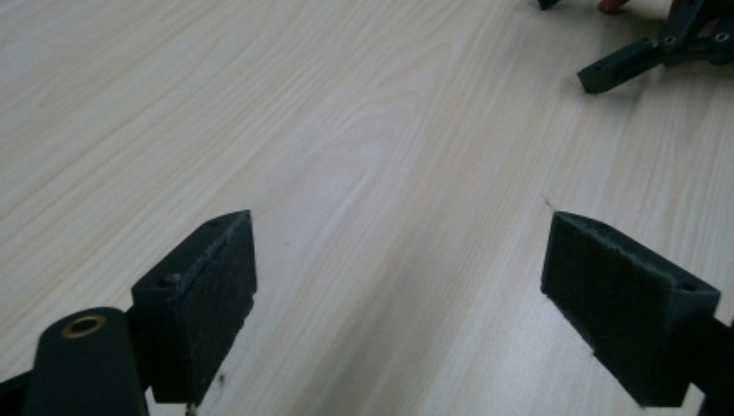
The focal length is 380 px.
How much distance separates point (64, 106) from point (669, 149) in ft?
1.24

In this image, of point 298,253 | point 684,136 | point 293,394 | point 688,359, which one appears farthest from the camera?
point 684,136

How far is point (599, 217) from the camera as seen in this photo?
0.688 feet

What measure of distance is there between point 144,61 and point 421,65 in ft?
0.61

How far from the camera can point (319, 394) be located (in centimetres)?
16.0

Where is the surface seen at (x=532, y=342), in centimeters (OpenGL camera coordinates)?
(7.7, -6.3, -17.5)

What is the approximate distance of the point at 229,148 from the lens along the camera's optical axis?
0.22 metres

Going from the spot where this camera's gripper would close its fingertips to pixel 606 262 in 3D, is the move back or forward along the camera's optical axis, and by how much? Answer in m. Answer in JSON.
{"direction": "back", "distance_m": 0.037}

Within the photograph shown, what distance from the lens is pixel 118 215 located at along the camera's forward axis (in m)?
0.19

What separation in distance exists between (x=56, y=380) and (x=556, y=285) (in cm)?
9.7

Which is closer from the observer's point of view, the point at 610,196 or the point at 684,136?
the point at 610,196

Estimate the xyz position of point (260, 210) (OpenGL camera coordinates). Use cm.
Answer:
(-5.7, -0.1, -20.0)

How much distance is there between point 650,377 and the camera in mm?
67

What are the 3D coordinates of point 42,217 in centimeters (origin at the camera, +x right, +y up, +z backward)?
(-16.7, -0.5, -19.2)

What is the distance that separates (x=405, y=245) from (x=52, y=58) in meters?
0.26

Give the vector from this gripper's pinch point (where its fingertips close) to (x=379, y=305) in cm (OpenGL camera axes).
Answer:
(-0.4, -3.9, -6.6)

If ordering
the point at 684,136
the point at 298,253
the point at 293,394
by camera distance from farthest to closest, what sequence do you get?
the point at 684,136
the point at 298,253
the point at 293,394

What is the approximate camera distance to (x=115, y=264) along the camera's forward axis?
7.17 inches

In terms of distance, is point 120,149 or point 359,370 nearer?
point 359,370

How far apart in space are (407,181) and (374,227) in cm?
3.5

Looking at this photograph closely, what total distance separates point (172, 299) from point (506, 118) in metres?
0.23

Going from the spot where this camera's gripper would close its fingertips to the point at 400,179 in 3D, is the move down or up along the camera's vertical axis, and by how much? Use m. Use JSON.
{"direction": "up", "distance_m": 0.024}

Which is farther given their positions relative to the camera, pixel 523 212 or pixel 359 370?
pixel 523 212

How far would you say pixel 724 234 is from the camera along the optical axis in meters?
0.21

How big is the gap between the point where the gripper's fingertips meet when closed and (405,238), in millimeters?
84

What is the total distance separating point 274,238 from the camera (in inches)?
7.59

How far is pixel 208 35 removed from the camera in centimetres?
26.4
